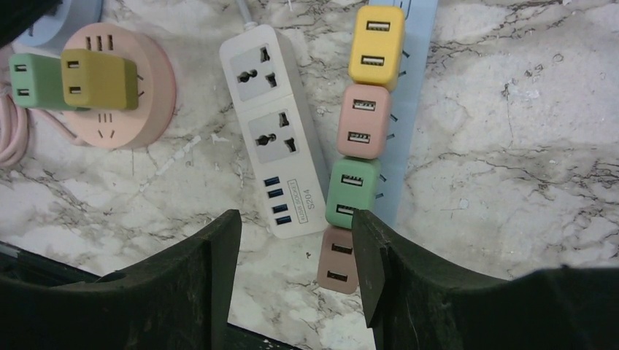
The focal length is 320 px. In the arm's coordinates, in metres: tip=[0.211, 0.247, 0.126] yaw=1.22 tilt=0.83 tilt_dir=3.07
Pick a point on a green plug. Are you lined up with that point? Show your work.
Green plug: at (355, 173)
Spot straight below the gripper: (343, 187)
Offset right in the image: about 0.021 m
Offset up in the image: about 0.017 m
Image right, in the arm's axes = (cos(yaw), sin(yaw)) = (cos(1.22), sin(1.22)) = (0.344, 0.939)
Image up, in the arm's axes = (-sin(yaw), cos(yaw)) = (-0.939, 0.344)
Move = offset right * image right + offset up * image up = 0.021 * (0.344, 0.939) + 0.017 * (-0.939, 0.344) = (-0.009, 0.026) m
Target = tip + move = (0.211, 0.247) + (-0.009, 0.026) = (0.202, 0.273) m
Length of the move = sqrt((-0.009)^2 + 0.026^2) = 0.028 m
Lined up (within 0.02 m)? 0.028 >= 0.02, so no
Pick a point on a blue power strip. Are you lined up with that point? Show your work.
Blue power strip: at (417, 45)
Spot straight below the gripper: (343, 187)
Offset right in the image: about 0.056 m
Offset up in the image: about 0.098 m
Image right, in the arm's axes = (cos(yaw), sin(yaw)) = (cos(1.22), sin(1.22)) = (0.344, 0.939)
Image up, in the arm's axes = (-sin(yaw), cos(yaw)) = (-0.939, 0.344)
Move = offset right * image right + offset up * image up = 0.056 * (0.344, 0.939) + 0.098 * (-0.939, 0.344) = (-0.073, 0.086) m
Target = tip + move = (0.211, 0.247) + (-0.073, 0.086) = (0.138, 0.333) m
Length of the move = sqrt((-0.073)^2 + 0.086^2) = 0.113 m
Lined up (within 0.02 m)? 0.113 >= 0.02, so no
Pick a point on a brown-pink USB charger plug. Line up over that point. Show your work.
Brown-pink USB charger plug: at (366, 105)
Spot straight below the gripper: (343, 187)
Offset right in the image: about 0.028 m
Offset up in the image: about 0.055 m
Image right, in the arm's axes = (cos(yaw), sin(yaw)) = (cos(1.22), sin(1.22)) = (0.344, 0.939)
Image up, in the arm's axes = (-sin(yaw), cos(yaw)) = (-0.939, 0.344)
Move = offset right * image right + offset up * image up = 0.028 * (0.344, 0.939) + 0.055 * (-0.939, 0.344) = (-0.042, 0.045) m
Target = tip + move = (0.211, 0.247) + (-0.042, 0.045) = (0.169, 0.292) m
Length of the move = sqrt((-0.042)^2 + 0.045^2) = 0.062 m
Already lined up (within 0.02 m)? 0.062 >= 0.02, so no
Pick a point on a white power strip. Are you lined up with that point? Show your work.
White power strip: at (256, 54)
Spot straight below the gripper: (343, 187)
Offset right in the image: about -0.057 m
Offset up in the image: about 0.101 m
Image right, in the arm's axes = (cos(yaw), sin(yaw)) = (cos(1.22), sin(1.22)) = (0.344, 0.939)
Image up, in the arm's axes = (-sin(yaw), cos(yaw)) = (-0.939, 0.344)
Move = offset right * image right + offset up * image up = -0.057 * (0.344, 0.939) + 0.101 * (-0.939, 0.344) = (-0.114, -0.019) m
Target = tip + move = (0.211, 0.247) + (-0.114, -0.019) = (0.097, 0.228) m
Length of the move = sqrt((-0.114)^2 + (-0.019)^2) = 0.116 m
Lined up (within 0.02 m)? 0.116 >= 0.02, so no
